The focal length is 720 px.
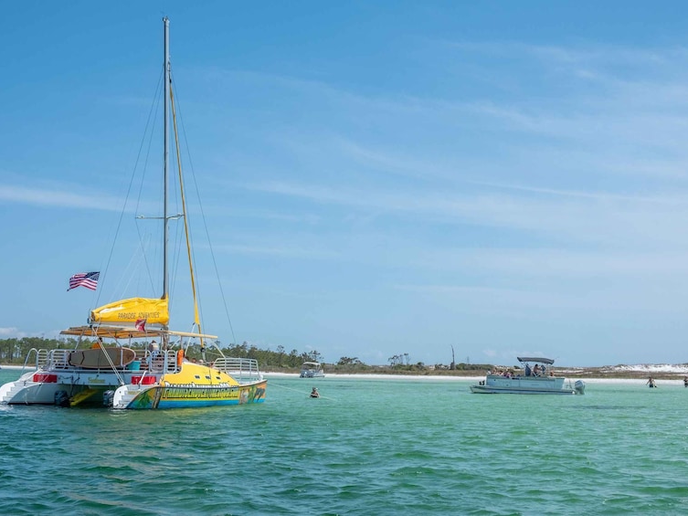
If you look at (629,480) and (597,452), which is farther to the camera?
(597,452)

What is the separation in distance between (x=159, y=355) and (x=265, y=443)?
1250 centimetres

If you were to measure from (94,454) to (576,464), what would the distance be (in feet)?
47.0

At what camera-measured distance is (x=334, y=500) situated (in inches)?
613

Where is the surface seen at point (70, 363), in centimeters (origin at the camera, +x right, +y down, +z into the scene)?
(-1371, 532, 3598)

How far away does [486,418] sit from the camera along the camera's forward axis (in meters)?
38.9

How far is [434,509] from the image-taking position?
14913mm

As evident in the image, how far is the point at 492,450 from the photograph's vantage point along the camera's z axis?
81.0ft

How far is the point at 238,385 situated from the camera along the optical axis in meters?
40.1

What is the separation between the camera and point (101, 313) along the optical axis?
34.7 m

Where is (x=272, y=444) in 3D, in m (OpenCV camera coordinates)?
(-2.45, 6.41, 24.66)

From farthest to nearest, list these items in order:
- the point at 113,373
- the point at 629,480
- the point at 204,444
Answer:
the point at 113,373
the point at 204,444
the point at 629,480

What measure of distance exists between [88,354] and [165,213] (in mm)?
8813

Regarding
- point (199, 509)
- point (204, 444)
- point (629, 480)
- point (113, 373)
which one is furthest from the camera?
point (113, 373)

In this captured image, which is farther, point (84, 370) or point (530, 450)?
point (84, 370)

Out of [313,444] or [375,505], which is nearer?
[375,505]

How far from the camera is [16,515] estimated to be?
13.6 meters

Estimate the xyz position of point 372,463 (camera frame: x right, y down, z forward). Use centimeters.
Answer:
(81, 592, 2067)

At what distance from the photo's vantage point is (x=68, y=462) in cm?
1967

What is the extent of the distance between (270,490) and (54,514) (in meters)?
4.77

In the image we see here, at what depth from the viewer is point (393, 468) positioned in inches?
777

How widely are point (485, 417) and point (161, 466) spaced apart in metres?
24.0

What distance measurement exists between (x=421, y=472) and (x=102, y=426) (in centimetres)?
1449
